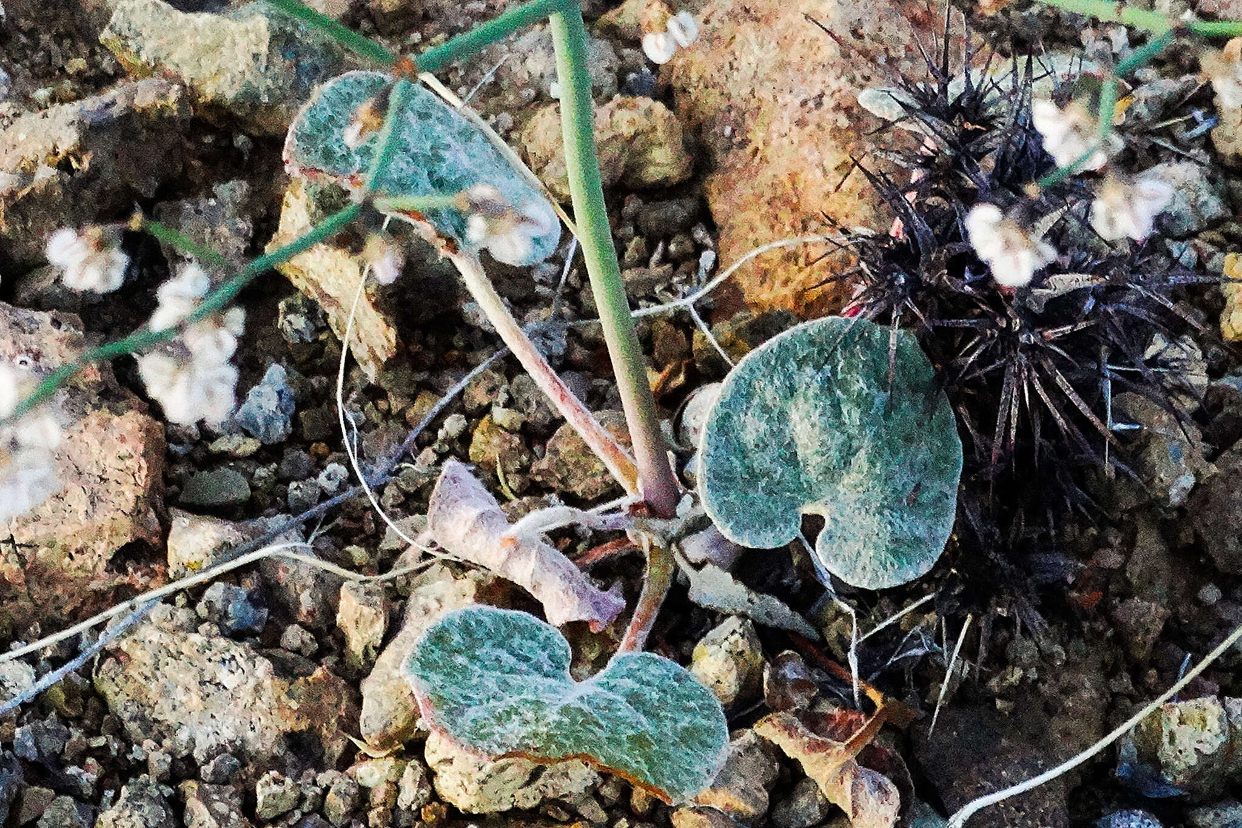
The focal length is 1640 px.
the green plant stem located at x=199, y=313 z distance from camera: 0.08 m
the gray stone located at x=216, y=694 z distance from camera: 0.11 m
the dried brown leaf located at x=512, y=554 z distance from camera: 0.11 m
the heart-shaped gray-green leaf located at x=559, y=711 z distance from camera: 0.10 m
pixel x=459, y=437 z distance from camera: 0.13 m
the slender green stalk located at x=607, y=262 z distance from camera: 0.10 m
